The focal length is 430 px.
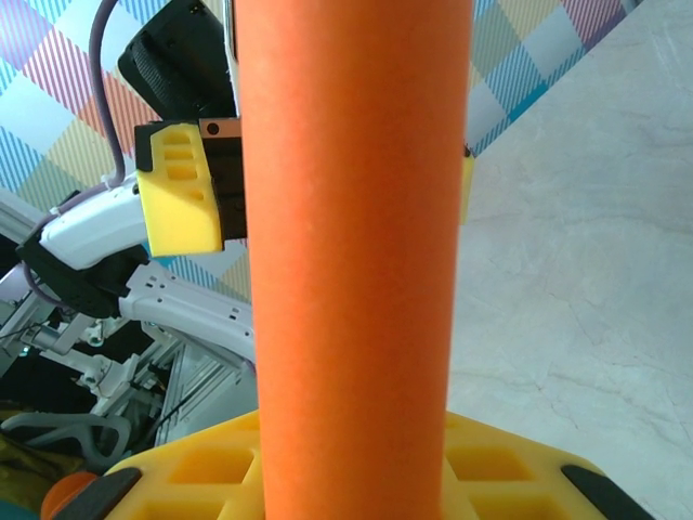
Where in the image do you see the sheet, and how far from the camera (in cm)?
(514,65), 76.1 cm

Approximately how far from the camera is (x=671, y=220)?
429mm

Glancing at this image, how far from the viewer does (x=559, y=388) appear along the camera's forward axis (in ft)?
1.336

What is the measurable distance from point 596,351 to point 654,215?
0.549ft

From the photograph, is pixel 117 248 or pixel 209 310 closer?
pixel 117 248

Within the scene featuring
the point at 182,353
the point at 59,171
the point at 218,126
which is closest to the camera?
the point at 218,126

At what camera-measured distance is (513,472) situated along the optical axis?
0.214 ft

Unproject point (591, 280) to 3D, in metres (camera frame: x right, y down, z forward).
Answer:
(0.268, 0.020, 0.452)

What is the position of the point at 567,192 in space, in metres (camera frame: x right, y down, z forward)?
(0.297, -0.091, 0.554)

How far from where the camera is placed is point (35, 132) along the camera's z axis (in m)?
0.649

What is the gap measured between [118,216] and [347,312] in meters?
0.388

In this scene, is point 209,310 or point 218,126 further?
point 209,310

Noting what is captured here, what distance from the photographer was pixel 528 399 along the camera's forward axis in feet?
1.383

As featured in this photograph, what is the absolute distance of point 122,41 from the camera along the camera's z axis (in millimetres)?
608

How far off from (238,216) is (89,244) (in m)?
0.262

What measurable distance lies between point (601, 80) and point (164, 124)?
2.283ft

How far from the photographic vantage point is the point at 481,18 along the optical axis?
0.713 meters

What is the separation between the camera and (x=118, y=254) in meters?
0.469
